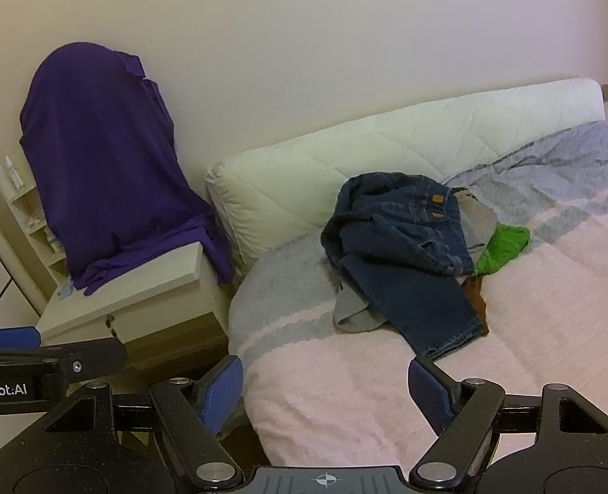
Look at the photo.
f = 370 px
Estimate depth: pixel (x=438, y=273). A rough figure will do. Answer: 674mm
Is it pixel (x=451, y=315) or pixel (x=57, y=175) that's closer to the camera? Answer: pixel (x=451, y=315)
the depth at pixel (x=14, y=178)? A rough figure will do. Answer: 835mm
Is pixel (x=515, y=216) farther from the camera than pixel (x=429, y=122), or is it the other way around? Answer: pixel (x=429, y=122)
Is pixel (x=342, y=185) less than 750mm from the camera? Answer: no
